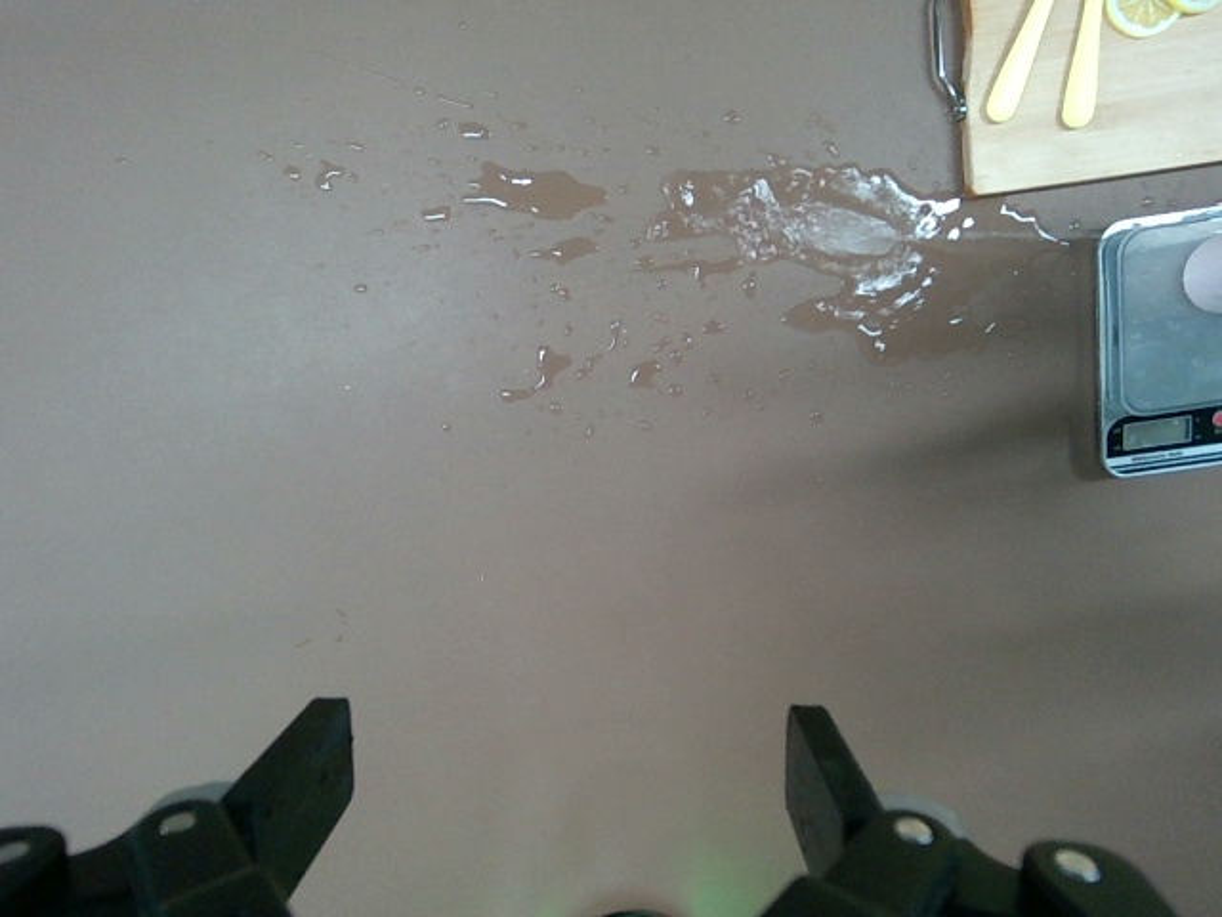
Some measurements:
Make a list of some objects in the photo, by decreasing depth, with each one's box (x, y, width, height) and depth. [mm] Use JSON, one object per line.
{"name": "digital kitchen scale", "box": [1098, 206, 124, 272], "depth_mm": 555}
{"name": "wooden cutting board", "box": [962, 0, 260, 195], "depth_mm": 552}
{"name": "yellow utensil", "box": [1062, 0, 42, 128], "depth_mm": 547}
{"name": "yellow utensil", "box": [985, 0, 69, 122], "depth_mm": 543}

